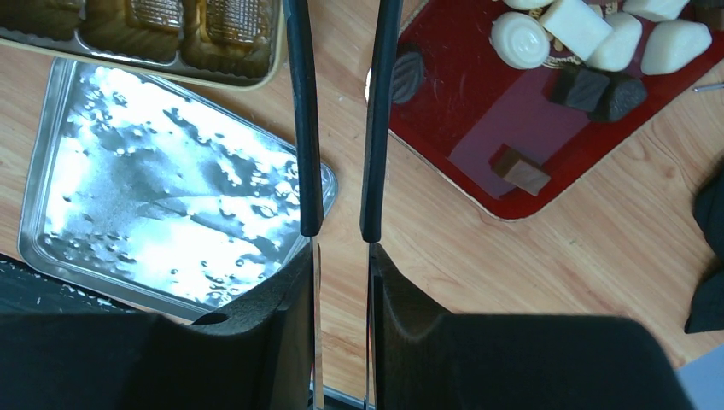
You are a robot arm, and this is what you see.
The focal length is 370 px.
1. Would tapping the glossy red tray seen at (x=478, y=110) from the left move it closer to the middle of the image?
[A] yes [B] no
[B]
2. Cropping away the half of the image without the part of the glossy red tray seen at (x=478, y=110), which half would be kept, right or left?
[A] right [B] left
[A]
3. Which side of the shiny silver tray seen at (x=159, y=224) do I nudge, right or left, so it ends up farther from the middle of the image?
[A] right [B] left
[A]
